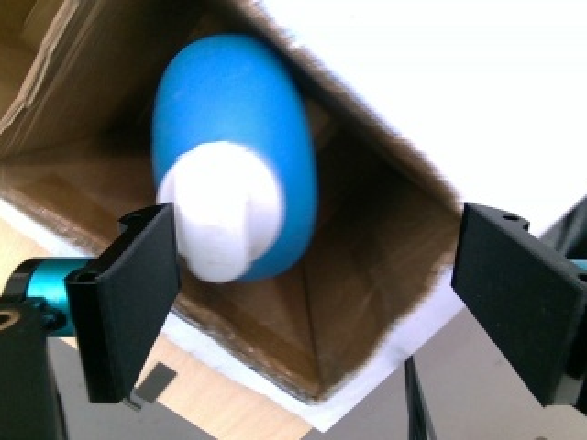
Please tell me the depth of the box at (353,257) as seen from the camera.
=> Looks like 0.220 m.
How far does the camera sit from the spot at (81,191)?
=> It's roughly 0.155 m from the lens.
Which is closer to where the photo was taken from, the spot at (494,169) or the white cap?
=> The nearer one is the white cap.
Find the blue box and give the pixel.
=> I don't see any blue box in this image.
